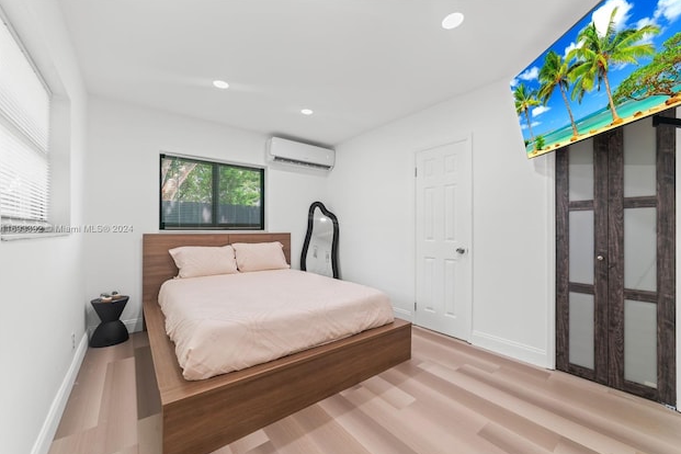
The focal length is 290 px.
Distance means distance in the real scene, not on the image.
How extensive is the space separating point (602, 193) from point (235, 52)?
2961 mm

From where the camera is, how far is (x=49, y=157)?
209 centimetres

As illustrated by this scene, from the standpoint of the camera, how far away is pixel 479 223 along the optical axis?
2.78 m

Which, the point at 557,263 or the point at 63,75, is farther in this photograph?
the point at 557,263

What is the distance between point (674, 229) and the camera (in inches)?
71.3

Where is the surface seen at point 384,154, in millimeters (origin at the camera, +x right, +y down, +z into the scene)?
(575, -951, 3789)

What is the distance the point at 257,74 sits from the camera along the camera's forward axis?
2.60m

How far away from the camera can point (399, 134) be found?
141 inches

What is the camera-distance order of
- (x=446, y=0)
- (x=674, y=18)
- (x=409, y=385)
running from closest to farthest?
(x=674, y=18) < (x=446, y=0) < (x=409, y=385)

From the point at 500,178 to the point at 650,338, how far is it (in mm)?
1518

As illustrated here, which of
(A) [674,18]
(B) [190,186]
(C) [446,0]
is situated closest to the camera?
(A) [674,18]

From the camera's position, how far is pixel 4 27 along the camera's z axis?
141 centimetres

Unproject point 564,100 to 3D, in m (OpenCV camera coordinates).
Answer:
(1.45, -0.82, 1.87)

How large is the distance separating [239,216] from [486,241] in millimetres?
3095

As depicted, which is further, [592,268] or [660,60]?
[592,268]

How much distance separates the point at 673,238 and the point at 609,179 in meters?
0.52

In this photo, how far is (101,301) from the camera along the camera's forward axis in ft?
9.17

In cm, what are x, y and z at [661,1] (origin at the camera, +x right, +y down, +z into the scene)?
(143, -100, 128)

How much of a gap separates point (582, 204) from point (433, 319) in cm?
176

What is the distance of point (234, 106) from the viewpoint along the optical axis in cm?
327

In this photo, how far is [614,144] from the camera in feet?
6.74

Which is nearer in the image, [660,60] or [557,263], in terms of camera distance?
[660,60]

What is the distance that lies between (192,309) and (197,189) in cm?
225
